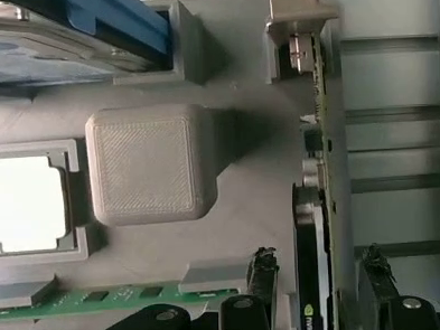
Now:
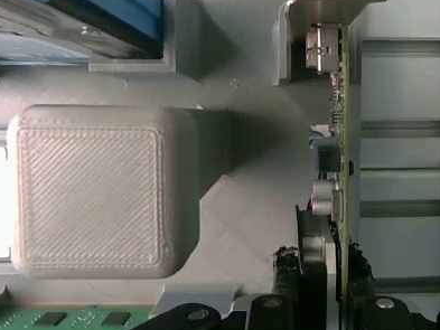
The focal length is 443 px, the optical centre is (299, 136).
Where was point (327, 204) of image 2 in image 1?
[315, 177]
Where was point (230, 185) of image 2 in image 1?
[237, 171]
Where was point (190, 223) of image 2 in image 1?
[211, 183]
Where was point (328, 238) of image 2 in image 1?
[316, 203]
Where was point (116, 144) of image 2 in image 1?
[160, 131]
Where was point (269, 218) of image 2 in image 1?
[270, 198]
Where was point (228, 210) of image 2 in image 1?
[235, 194]
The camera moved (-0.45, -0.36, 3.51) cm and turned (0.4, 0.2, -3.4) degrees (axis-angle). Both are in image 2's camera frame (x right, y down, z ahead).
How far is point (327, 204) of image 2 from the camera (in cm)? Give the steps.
Same point in image 1: (315, 177)
Lens distortion: small
Without the rotation = (315, 177) rotated by (-0.4, -0.2, 3.4) degrees = (311, 181)
Disparity in y = 181 - 204 = -23 px
Pixels from centre = 181 - 136 = 45 px
Depth = (focal length * move down - pixels from centre * move ahead) / disparity = (443 * (-0.36) - 45 * 3.51) / (-23) = (-159.48 - 157.95) / (-23) = -317.43 / (-23) = 13.8 cm
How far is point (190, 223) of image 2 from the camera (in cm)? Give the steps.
Same point in image 1: (211, 183)
Lens distortion: small
Without the rotation = (211, 183) rotated by (-0.4, -0.2, 3.4) degrees = (207, 181)
Disparity in y = 181 - 223 = -42 px
Pixels from centre = 181 - 136 = 45 px
Depth = (focal length * move down - pixels from centre * move ahead) / disparity = (443 * (-0.36) - 45 * 3.51) / (-42) = (-159.48 - 157.95) / (-42) = -317.43 / (-42) = 7.6 cm
